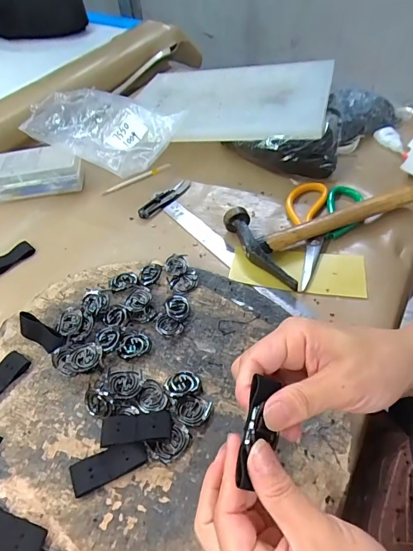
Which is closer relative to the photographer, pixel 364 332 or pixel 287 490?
pixel 287 490

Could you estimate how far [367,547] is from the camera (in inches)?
7.52

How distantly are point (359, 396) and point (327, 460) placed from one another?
11.8 centimetres

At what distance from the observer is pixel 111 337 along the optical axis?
39.4 centimetres

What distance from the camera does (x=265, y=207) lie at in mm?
557

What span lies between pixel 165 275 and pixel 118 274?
0.197 feet

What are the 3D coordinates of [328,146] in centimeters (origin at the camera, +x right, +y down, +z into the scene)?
(17.9, -19.1, 57.2)

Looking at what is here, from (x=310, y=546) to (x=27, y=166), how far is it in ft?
1.942

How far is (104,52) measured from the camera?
3.398ft

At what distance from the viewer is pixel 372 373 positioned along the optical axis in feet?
0.759

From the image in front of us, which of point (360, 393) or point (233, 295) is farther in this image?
point (233, 295)

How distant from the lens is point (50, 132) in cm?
63.1

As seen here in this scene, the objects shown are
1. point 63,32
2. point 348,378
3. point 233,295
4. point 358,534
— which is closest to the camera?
point 358,534

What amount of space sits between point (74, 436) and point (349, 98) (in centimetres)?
65.6

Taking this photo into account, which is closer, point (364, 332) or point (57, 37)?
point (364, 332)

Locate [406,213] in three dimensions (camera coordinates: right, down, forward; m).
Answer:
(0.268, -0.082, 0.520)

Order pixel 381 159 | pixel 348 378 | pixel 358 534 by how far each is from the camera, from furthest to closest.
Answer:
1. pixel 381 159
2. pixel 348 378
3. pixel 358 534

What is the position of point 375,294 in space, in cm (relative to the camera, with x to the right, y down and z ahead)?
(19.1, 2.1, 43.6)

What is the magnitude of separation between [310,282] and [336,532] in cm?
28.8

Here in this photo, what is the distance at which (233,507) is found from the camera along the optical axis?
0.207 meters

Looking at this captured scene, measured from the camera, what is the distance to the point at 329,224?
0.489 m

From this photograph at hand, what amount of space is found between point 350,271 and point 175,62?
0.877 metres

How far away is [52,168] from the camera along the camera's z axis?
57.9 centimetres
